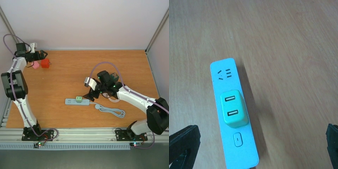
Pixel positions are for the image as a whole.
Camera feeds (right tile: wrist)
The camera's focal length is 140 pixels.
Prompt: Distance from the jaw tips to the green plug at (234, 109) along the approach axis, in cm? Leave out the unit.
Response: 6.2

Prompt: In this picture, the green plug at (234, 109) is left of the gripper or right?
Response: left

